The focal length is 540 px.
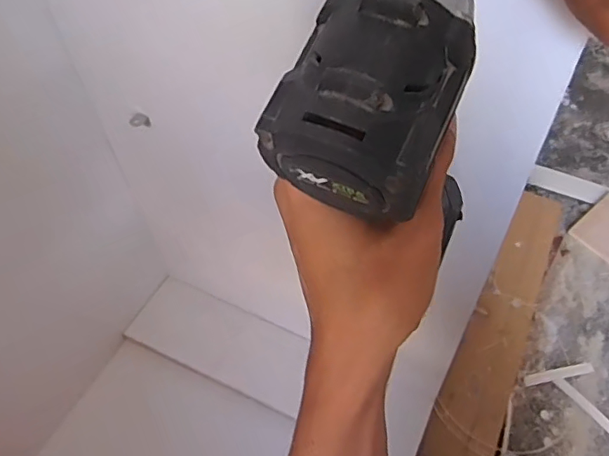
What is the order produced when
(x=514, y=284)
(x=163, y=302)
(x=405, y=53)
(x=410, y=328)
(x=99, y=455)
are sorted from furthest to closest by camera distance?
(x=514, y=284), (x=163, y=302), (x=99, y=455), (x=410, y=328), (x=405, y=53)

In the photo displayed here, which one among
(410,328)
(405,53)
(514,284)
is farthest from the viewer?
(514,284)

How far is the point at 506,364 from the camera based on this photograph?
898 millimetres

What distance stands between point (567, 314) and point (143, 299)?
0.745m

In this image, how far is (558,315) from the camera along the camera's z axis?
991mm

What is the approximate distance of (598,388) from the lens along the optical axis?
914 mm

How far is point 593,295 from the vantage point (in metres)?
1.014

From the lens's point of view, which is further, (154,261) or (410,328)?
(154,261)

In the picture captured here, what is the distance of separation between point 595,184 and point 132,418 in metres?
0.999

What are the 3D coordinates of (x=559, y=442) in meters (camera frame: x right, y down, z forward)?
(0.416, 0.348, 0.879)

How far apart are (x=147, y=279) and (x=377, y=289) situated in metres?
0.698

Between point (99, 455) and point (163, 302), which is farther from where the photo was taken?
point (163, 302)

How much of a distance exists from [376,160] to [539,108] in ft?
1.416

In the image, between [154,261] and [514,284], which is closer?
[154,261]

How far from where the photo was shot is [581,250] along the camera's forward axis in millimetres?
1060

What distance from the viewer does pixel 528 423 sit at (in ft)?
2.935

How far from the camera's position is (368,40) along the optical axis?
18.5 centimetres

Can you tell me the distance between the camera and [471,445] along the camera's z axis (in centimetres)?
81.5

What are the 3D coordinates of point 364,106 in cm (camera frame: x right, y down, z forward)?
(2.0, -4.0, 17.7)

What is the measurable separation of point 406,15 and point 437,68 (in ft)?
0.071

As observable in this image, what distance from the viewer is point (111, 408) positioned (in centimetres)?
80.2

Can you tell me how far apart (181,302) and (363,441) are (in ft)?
2.086

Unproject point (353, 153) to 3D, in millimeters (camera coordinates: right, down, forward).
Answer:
(16, -24, 173)
